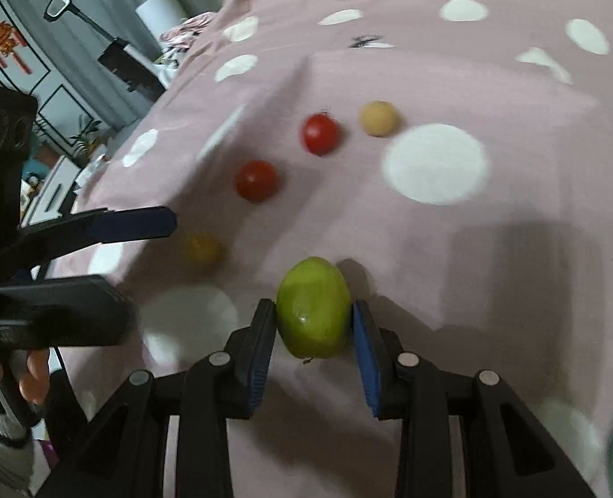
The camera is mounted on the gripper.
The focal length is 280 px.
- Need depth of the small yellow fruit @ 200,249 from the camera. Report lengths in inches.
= 6.6
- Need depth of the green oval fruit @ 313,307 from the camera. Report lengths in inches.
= 4.3
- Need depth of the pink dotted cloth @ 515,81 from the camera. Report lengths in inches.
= 5.1
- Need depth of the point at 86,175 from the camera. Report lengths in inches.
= 27.4
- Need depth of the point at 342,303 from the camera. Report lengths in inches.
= 4.4
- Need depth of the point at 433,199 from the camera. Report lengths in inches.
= 5.8
